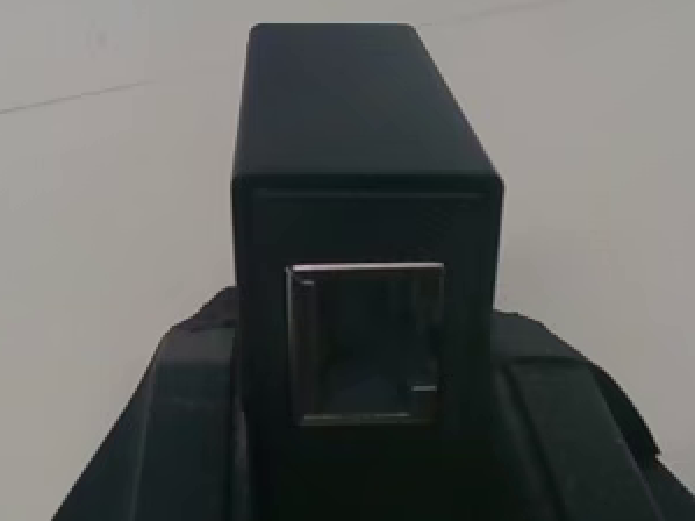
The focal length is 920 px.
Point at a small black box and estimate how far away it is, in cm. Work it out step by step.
Pixel: (368, 191)
Edges: (240, 370), (489, 370)
Apparent size = 489 - 240 = 249 px
Real size ≈ 1.9 cm
Distance = focal length · real size / apparent size = 920 · 1.9 / 249 = 7.0 cm
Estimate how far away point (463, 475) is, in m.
0.073
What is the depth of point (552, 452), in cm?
6.8
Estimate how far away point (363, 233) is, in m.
0.068
